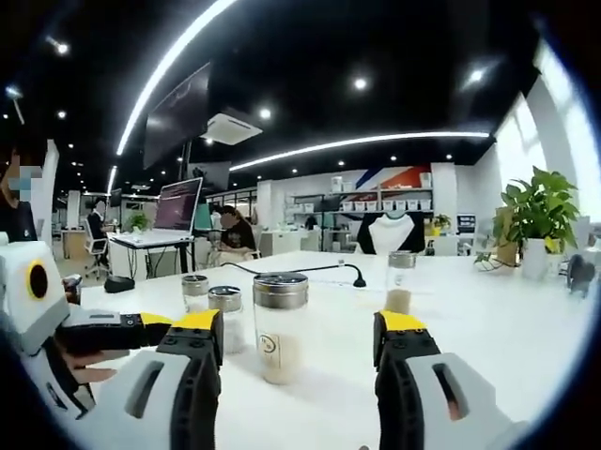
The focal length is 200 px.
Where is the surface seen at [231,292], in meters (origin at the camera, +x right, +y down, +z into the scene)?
(-0.086, 0.086, 0.235)

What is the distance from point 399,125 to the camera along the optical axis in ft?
10.84

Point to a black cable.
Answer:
(310, 269)

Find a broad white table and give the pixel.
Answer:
(507,328)

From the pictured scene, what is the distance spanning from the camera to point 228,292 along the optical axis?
23.4 centimetres

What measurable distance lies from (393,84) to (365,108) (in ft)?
2.60

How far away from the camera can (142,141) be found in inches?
119.69

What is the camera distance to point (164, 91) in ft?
6.25

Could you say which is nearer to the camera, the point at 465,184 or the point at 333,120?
the point at 333,120

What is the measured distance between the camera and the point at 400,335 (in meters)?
0.07

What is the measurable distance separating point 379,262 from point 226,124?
10.103 ft

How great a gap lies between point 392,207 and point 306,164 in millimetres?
2723

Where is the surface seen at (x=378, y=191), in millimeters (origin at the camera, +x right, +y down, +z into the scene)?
(2134, -891, 4917)

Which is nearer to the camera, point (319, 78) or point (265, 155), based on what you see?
point (319, 78)

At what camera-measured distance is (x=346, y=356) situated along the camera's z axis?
21.8 cm

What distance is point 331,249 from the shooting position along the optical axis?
5222 millimetres

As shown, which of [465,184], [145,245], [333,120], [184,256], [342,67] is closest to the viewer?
[145,245]

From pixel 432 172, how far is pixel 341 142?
2615 mm

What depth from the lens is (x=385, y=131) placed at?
367.5cm
